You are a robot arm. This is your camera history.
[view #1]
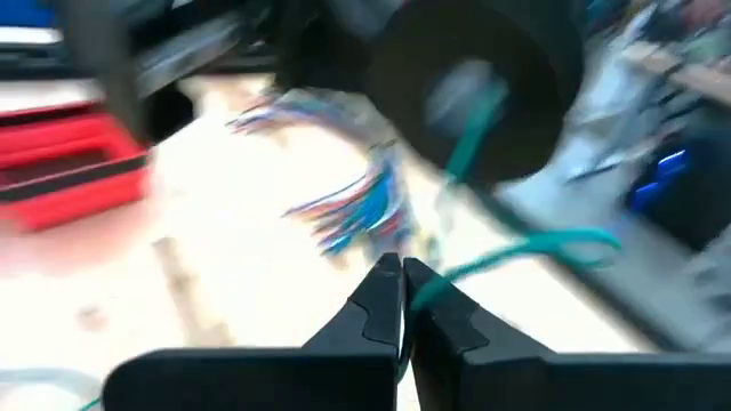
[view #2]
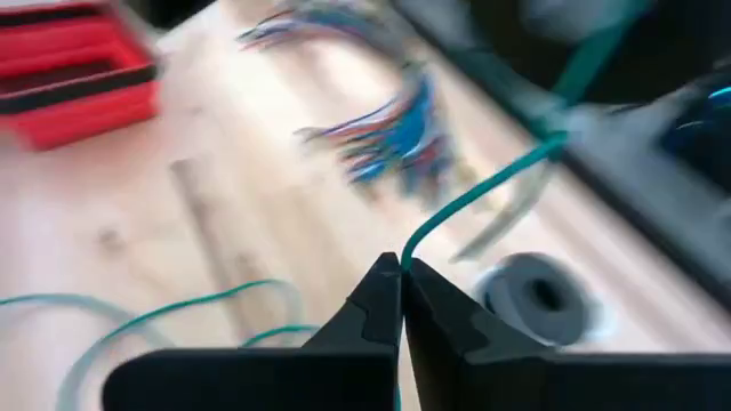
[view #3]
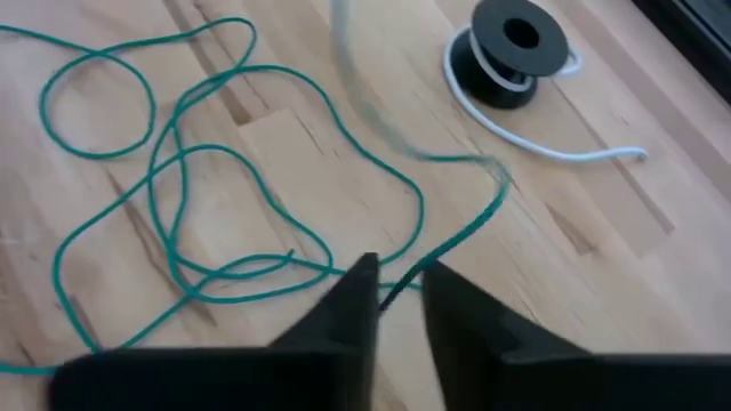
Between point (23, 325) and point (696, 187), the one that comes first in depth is point (23, 325).
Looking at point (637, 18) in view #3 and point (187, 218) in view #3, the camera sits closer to point (187, 218) in view #3.
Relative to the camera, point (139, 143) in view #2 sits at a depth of 0.30 m.
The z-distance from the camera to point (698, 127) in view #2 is 1.87 m.
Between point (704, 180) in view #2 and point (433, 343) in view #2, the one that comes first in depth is point (433, 343) in view #2.
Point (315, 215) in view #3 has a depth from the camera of 0.20 m.
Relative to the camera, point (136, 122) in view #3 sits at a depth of 0.20 m.
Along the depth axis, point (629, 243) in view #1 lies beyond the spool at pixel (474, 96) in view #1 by 1.77 m.
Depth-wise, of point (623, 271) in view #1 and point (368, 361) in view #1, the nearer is point (368, 361) in view #1.
